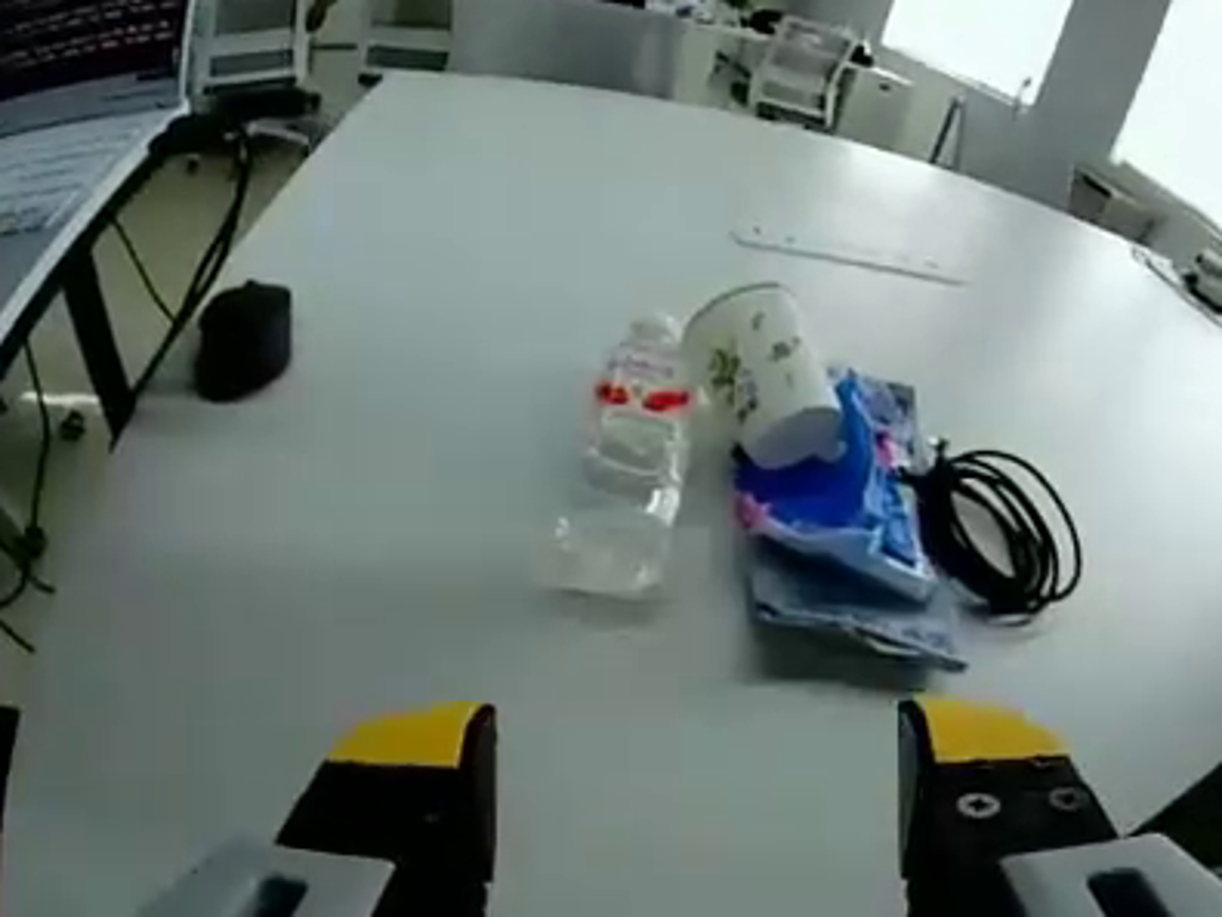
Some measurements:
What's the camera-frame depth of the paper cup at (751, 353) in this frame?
The paper cup at (751, 353) has a depth from the camera of 32 centimeters.
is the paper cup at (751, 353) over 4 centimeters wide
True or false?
True
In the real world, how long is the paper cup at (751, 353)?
Physically, the paper cup at (751, 353) is about 9 centimeters in length.
